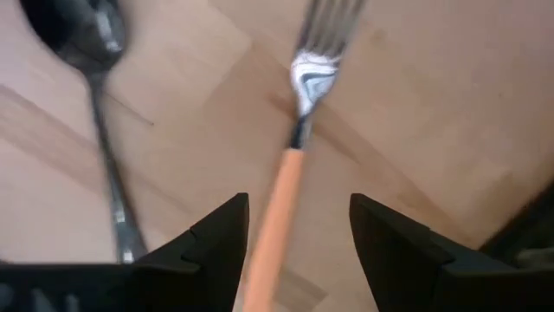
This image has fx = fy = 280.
### Which way, leftward or rightward in the camera's view, must the fork @ [311, 80] be slid to knock into the spoon @ [99, 103]?
Leftward.

### Turn this picture upside down. Is the fork @ [311, 80] then on the left or right of the spoon @ [99, 103]?
Left.

